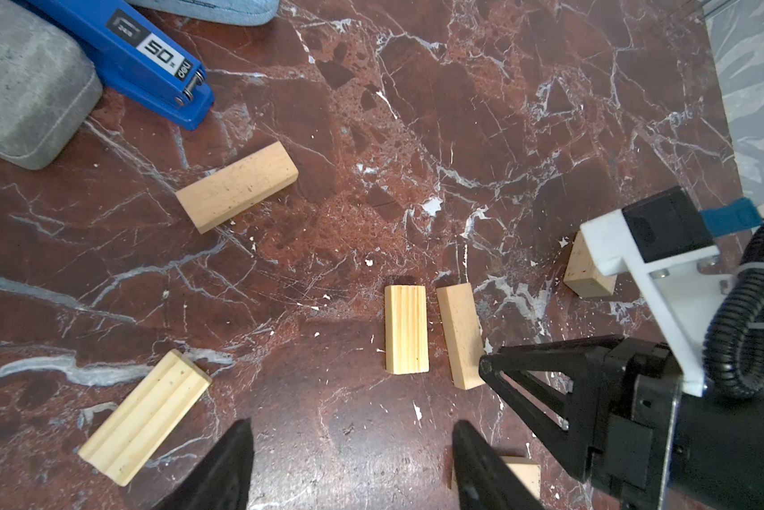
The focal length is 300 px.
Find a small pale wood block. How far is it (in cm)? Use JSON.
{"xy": [144, 418], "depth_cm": 16.4}
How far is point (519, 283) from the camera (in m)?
0.285
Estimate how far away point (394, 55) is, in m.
0.273
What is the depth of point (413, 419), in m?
0.230
